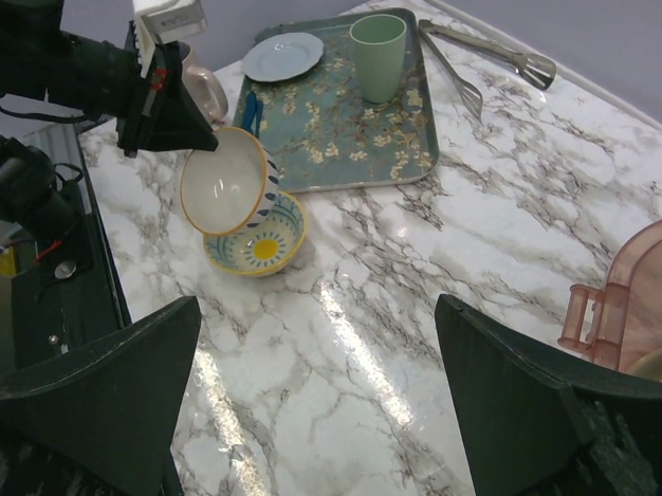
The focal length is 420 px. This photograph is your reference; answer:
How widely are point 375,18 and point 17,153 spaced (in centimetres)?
50.3

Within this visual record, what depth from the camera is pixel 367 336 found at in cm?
44.2

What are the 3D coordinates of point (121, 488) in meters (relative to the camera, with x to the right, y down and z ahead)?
(-0.049, 0.055, 0.095)

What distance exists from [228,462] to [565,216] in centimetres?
45.7

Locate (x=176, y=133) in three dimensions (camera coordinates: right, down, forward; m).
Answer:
(-0.151, -0.111, 0.404)

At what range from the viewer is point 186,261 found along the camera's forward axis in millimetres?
540

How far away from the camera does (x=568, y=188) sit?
510 mm

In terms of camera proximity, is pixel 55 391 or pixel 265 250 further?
pixel 265 250

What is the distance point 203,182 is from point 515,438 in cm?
42.6

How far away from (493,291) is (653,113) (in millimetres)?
365

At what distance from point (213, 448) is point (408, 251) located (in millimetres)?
298

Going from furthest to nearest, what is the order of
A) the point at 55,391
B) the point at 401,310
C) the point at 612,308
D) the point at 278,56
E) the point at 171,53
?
the point at 278,56 > the point at 401,310 > the point at 171,53 > the point at 612,308 > the point at 55,391

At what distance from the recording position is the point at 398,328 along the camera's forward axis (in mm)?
442

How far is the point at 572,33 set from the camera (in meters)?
0.61

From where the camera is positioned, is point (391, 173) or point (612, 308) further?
point (391, 173)

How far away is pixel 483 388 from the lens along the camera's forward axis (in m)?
0.10

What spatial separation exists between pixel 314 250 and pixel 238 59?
0.53m

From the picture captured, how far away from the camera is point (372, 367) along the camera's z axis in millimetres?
422

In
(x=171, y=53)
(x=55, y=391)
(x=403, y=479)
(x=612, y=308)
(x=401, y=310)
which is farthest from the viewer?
(x=401, y=310)

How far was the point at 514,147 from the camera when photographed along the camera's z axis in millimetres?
562

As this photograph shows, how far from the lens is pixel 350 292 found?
476 mm

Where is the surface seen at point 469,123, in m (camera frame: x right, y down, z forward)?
(0.201, -0.181, 0.602)

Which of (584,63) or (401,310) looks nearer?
(401,310)
